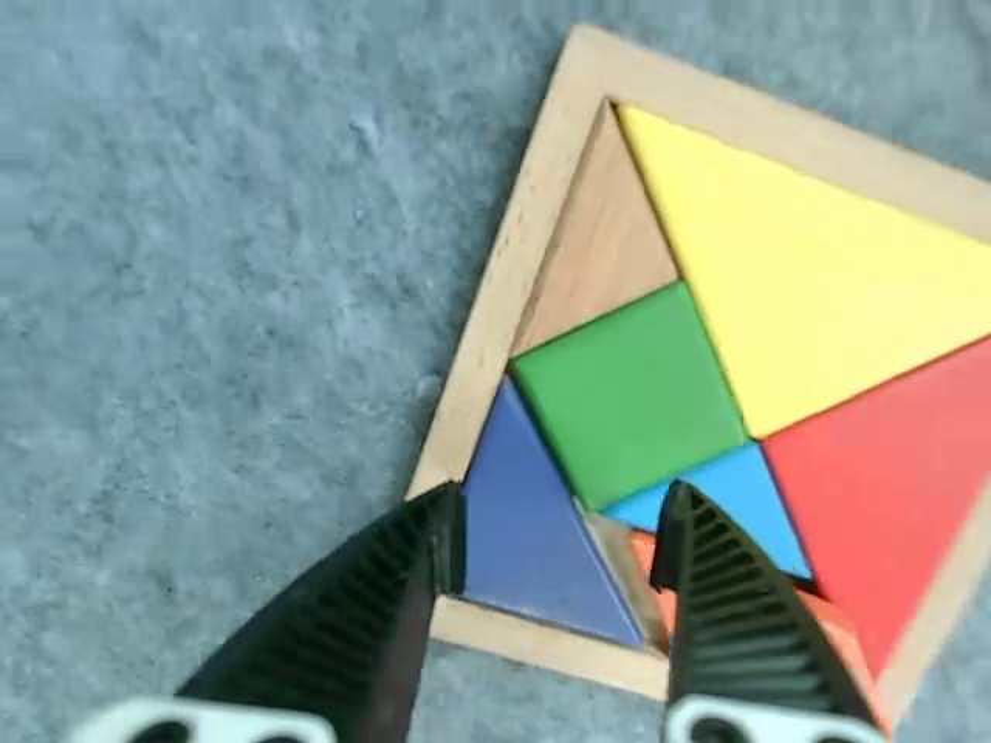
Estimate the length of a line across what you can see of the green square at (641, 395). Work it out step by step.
Real size ≈ 3.5 cm
Endpoints: (548, 440), (718, 359)
Apparent size = √((718 - 548)² + (440 - 359)²) = 188 px
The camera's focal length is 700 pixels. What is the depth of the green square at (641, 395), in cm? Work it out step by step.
Distance = focal length × real size / apparent size = 700 × 3.5 / 188 = 13.0 cm
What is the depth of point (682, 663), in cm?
8.3
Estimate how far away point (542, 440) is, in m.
0.136
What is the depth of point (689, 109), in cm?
11.9
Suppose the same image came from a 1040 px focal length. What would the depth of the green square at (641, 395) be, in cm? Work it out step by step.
Distance = focal length × real size / apparent size = 1040 × 3.5 / 188 = 19.4 cm
